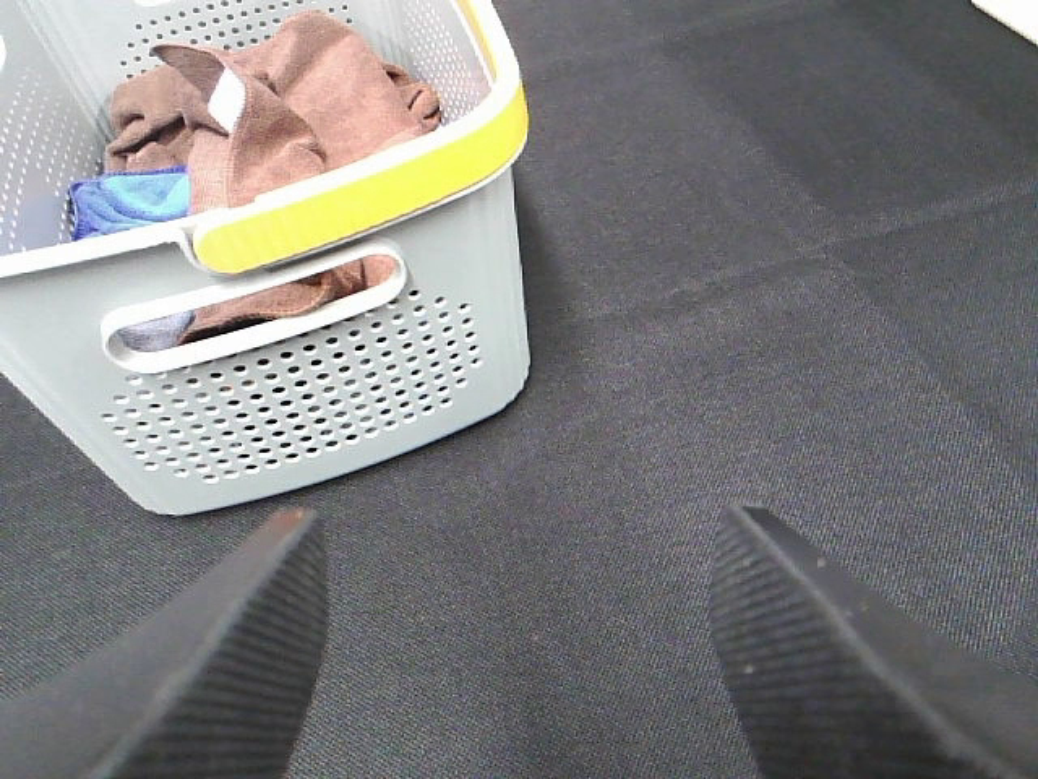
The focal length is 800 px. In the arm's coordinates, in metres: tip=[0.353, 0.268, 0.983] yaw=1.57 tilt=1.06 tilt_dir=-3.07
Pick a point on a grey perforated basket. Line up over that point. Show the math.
Grey perforated basket: pixel (308, 406)
Going straight down, the gripper lands: below the image
Gap right in the image ≈ -0.119 m
Gap up in the image ≈ 0.171 m
Image right, in the arm's axes = (cos(yaw), sin(yaw)) = (cos(1.57), sin(1.57)) = (0.001, 1.000)
Image up, in the arm's axes = (-sin(yaw), cos(yaw)) = (-1.000, 0.001)
Move = gap right · image right + gap up · image up = -0.119 · (0.001, 1.000) + 0.171 · (-1.000, 0.001) = (-0.171, -0.119) m
Target = tip + move = (0.353, 0.268) + (-0.171, -0.119) = (0.182, 0.149) m
Distance to move = √((-0.171)² + (-0.119)²) = 0.208 m
Lined up before the move (within 0.02 m)? 0.208 ≥ 0.02, so no
